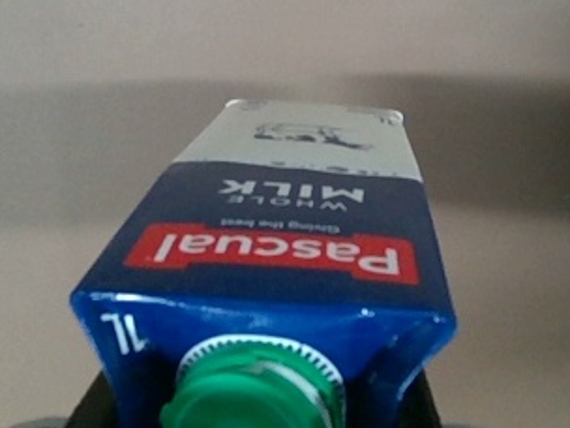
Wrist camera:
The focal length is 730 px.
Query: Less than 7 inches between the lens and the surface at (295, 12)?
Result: No.
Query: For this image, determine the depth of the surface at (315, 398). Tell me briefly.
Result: About 5.1 inches from the camera.
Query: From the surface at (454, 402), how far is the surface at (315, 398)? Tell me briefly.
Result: That's roughly 15.5 inches.
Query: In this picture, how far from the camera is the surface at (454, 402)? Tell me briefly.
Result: 19.5 inches.
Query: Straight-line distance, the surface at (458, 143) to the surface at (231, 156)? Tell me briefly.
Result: Close to 10.1 inches.
